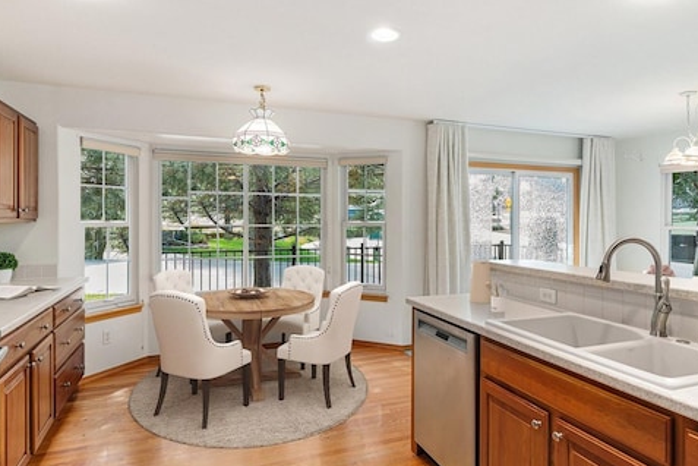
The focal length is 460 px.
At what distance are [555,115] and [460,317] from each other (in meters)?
3.38

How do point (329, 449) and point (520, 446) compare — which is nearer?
point (520, 446)

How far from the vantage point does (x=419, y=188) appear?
5.10m

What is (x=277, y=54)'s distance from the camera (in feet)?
9.84

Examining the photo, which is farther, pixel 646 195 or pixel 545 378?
pixel 646 195

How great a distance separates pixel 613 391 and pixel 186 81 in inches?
136

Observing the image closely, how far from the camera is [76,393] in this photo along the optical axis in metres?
3.87

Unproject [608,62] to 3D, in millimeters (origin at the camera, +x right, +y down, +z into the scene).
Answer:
(1801, -1185, 3109)

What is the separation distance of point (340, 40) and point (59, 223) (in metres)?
2.75

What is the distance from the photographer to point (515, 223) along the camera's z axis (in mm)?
5907

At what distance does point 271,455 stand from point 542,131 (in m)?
4.78

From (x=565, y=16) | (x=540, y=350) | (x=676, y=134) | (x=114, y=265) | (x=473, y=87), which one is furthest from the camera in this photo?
(x=676, y=134)

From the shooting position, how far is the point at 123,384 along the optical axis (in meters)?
4.05

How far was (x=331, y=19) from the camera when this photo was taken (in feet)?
8.03

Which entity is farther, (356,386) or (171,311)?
(356,386)

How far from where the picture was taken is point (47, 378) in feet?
9.51

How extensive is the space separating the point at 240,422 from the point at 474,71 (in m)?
3.01

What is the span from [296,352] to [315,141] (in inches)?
84.3

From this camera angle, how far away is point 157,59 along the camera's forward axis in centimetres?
312

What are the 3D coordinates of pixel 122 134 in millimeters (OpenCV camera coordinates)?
(-1980, -870, 4106)

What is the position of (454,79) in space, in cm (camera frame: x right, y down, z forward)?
(83, -120, 355)

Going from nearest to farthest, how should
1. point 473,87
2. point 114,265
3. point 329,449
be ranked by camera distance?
point 329,449 → point 473,87 → point 114,265

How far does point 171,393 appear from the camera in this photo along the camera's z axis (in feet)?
12.6
